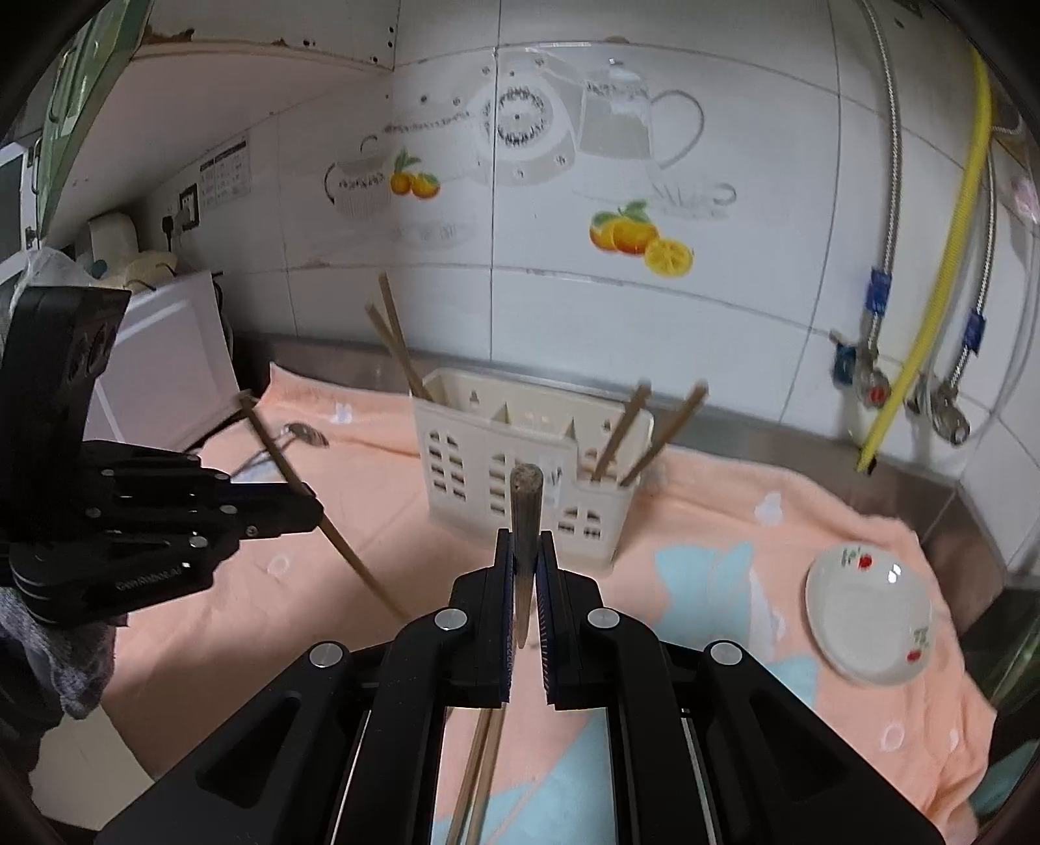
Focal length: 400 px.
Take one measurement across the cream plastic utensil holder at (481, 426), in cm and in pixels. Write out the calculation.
Actual span ≈ 18.5 cm
Edges: (418, 440), (632, 495)
Apparent span = √((632 - 418)² + (495 - 440)²) = 221 px
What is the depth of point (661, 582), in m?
0.345
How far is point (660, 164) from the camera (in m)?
0.277
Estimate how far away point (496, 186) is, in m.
0.338
